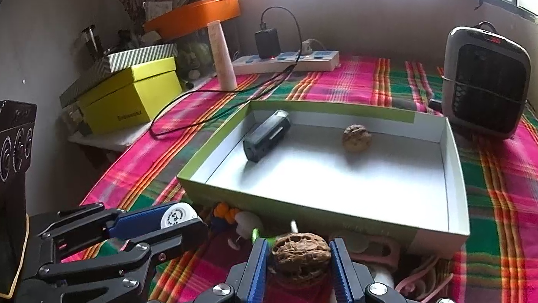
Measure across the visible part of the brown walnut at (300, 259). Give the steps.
Actual size ≈ 2.6 cm
Edges: (297, 287), (303, 233)
Size in the image = √((303 − 297)² + (287 − 233)²) = 54 px
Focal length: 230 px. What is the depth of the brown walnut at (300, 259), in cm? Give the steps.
Depth = focal length × actual size / size in the image = 230 × 2.6 / 54 = 11.1 cm
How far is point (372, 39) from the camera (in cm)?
48.3
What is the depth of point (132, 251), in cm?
9.3
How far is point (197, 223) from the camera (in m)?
0.132
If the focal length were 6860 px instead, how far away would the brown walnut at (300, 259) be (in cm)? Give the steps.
Depth = focal length × actual size / size in the image = 6860 × 2.6 / 54 = 330.3 cm
